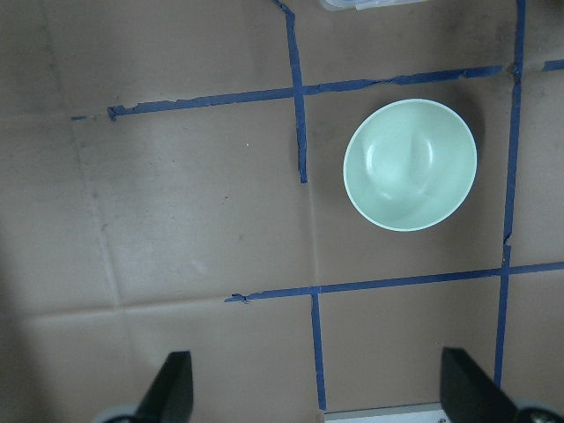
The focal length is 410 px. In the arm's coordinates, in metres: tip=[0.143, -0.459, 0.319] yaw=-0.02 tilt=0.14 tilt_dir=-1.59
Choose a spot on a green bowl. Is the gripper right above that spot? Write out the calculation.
Green bowl: at (410, 156)
Going straight down, the gripper lands at: (294, 198)
Offset right in the image ≈ 0.130 m
Offset up in the image ≈ 0.047 m
Image right, in the arm's axes = (cos(yaw), sin(yaw)) = (cos(-0.02), sin(-0.02)) = (1.000, -0.020)
Image up, in the arm's axes = (-sin(yaw), cos(yaw)) = (0.020, 1.000)
Move = offset right × image right + offset up × image up = 0.130 × (1.000, -0.020) + 0.047 × (0.020, 1.000) = (0.131, 0.044) m
New position = tip + move = (0.143, -0.459) + (0.131, 0.044) = (0.274, -0.415) m
Length of the move = √(0.131² + 0.044²) = 0.138 m
Lined up (within 0.02 m)? 0.138 ≥ 0.02, so no
